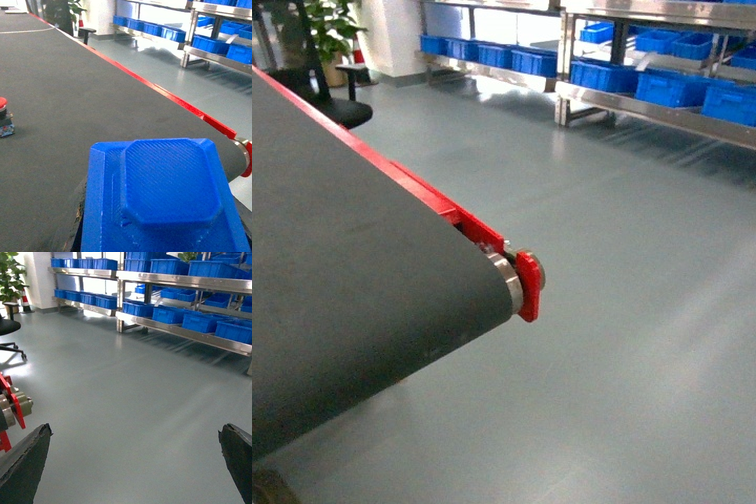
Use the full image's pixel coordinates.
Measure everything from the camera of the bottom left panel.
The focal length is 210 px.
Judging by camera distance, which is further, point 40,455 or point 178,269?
point 178,269

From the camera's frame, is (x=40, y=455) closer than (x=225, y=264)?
Yes

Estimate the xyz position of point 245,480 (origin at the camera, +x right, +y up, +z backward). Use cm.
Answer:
(4.7, -4.1, -8.5)

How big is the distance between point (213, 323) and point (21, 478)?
2.611 metres

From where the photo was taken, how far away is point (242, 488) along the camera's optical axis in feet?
0.287

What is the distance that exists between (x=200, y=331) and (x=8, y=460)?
8.370ft

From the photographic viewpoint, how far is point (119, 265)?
295.2cm

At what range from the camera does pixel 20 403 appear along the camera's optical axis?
493 mm

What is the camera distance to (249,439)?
8.9 cm

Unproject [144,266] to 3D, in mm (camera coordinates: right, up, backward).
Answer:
(227, 1371, -2639)

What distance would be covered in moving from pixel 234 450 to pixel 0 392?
610 mm

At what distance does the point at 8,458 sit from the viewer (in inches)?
2.84

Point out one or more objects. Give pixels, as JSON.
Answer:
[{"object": "floor", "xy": [126, 394]}]

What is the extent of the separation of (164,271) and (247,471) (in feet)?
8.820

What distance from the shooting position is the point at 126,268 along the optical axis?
2845 millimetres

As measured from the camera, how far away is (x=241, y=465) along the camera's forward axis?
8.7 centimetres

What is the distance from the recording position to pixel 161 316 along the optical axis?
2.726 metres
